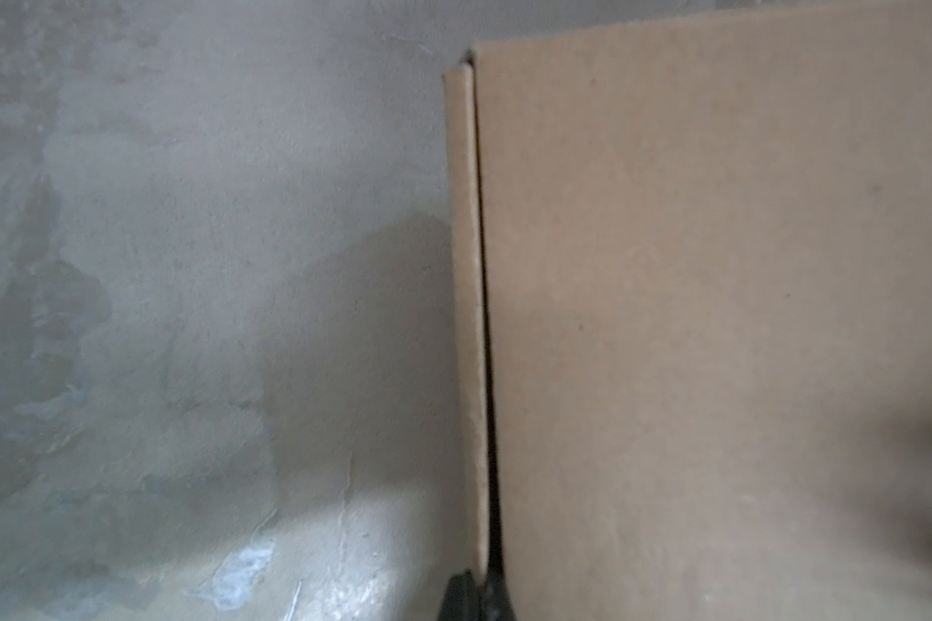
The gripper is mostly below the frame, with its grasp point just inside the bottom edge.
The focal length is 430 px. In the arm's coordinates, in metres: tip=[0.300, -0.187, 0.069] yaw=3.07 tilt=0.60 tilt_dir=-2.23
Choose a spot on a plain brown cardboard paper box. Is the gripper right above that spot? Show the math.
Plain brown cardboard paper box: pixel (787, 216)
Spot straight below the gripper: (411, 516)
Gap right in the image: about 0.051 m
Gap up in the image: about 0.074 m
Image right, in the arm's axes = (cos(yaw), sin(yaw)) = (cos(3.07), sin(3.07)) = (-0.997, 0.072)
Image up, in the arm's axes = (-sin(yaw), cos(yaw)) = (-0.072, -0.997)
Move = gap right * image right + gap up * image up = 0.051 * (-0.997, 0.072) + 0.074 * (-0.072, -0.997) = (-0.056, -0.070) m
New position = tip + move = (0.300, -0.187) + (-0.056, -0.070) = (0.244, -0.257) m
Length of the move = sqrt((-0.056)^2 + (-0.070)^2) = 0.090 m
Lined up (within 0.02 m)? 0.090 >= 0.02, so no
